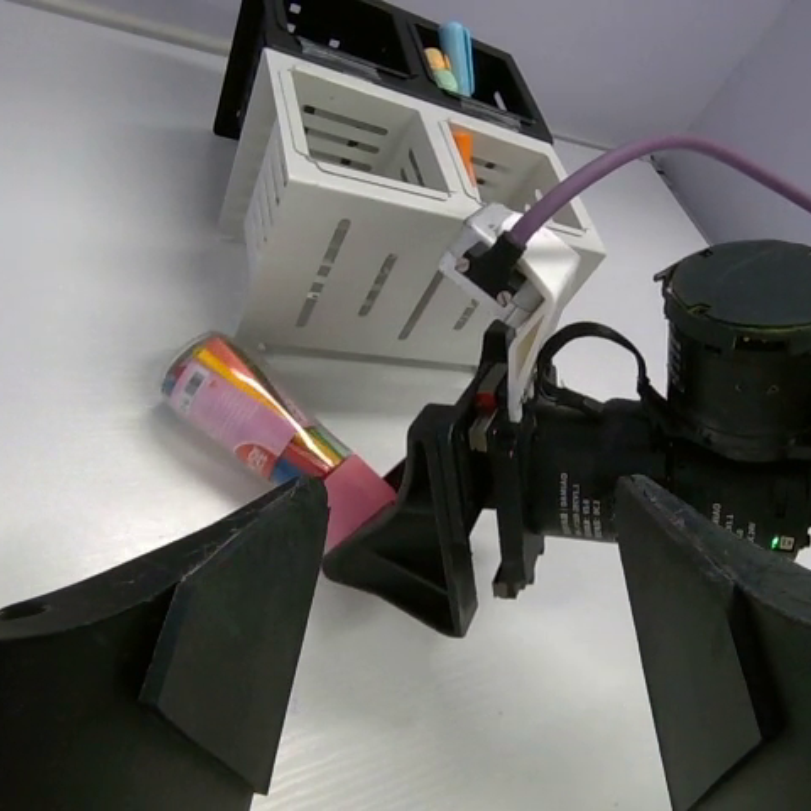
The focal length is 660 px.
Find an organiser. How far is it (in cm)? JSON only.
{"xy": [352, 193], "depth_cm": 30.2}
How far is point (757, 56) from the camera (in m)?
0.822
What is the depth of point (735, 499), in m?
0.243
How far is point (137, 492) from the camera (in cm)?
30.6
